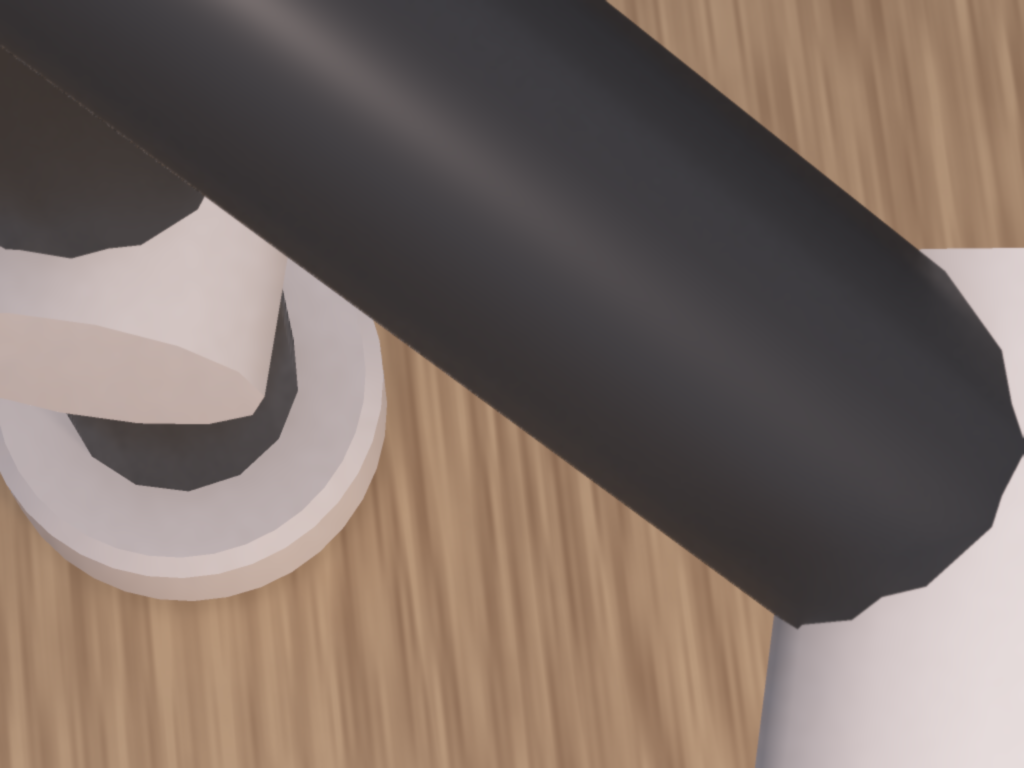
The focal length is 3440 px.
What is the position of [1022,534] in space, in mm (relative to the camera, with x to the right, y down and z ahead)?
(72, 21, 486)

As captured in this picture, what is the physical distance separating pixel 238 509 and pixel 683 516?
0.327 meters

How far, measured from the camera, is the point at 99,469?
806 mm

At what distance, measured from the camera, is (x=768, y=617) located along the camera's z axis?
2.732 feet

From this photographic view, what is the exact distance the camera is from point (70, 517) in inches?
31.61

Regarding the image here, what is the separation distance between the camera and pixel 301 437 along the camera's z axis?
2.651 ft

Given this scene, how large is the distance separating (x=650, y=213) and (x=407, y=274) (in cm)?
3.4

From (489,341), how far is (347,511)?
360 millimetres

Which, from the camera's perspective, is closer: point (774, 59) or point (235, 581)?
point (235, 581)

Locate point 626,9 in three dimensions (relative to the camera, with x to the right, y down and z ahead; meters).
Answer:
(0.029, -0.095, 0.874)

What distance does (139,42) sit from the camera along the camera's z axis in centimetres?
44.6

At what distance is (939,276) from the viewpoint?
49.8 cm

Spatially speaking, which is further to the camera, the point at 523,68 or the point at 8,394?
the point at 8,394

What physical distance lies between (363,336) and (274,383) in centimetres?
4.7

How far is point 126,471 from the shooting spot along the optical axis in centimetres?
79.5

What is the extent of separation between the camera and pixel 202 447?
772 millimetres

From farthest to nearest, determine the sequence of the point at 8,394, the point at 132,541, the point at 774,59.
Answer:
the point at 774,59 > the point at 132,541 > the point at 8,394

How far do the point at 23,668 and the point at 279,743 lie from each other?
0.065 meters

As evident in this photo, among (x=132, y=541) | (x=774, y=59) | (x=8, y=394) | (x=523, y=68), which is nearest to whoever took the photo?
(x=523, y=68)

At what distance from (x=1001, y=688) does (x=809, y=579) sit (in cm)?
3.2

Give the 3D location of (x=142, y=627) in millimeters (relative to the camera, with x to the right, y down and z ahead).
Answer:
(-89, 59, 832)

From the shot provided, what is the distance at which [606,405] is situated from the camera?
1.558 ft
